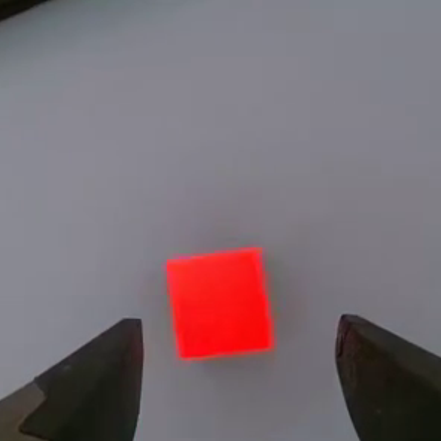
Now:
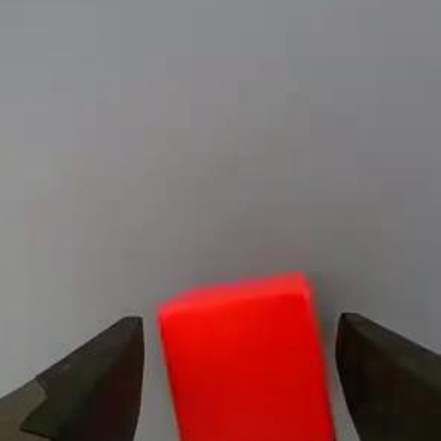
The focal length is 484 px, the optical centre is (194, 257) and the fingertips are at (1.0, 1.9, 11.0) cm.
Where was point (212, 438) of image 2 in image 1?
[199, 343]
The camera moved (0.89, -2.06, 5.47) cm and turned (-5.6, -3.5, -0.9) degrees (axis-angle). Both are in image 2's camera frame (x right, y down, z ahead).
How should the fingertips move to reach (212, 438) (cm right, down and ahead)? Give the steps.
Same point in image 1: (199, 343)
Lens distortion: small
With the camera's turn undone = (199, 343) rotated by (5.6, 3.5, 0.9) degrees = (227, 295)
Parallax in y = 295 − 438 = -143 px
Pixels from centre = 295 − 257 = 38 px
Depth = (focal length × move down − pixels from centre × move ahead) ÷ parallax = (484 × (-2.06) − 38 × 5.47) ÷ (-143) = (-997.04 − 207.86) ÷ (-143) = -1204.9 ÷ (-143) = 8.4 cm
Right of the camera = (x − centre x) × depth ÷ focal length = (212 − 194) × 8.4 ÷ 484 = 0.3 cm
Down from the camera = (y − centre y) × depth ÷ focal length = (438 − 257) × 8.4 ÷ 484 = 3.1 cm
From the fingertips = (right, down, depth) − fingertips = (0.3, 3.1, 8.4) − (1.0, 1.9, 11.0) = (-0.7, 1.2, -2.6) cm
Between the fingers? maybe
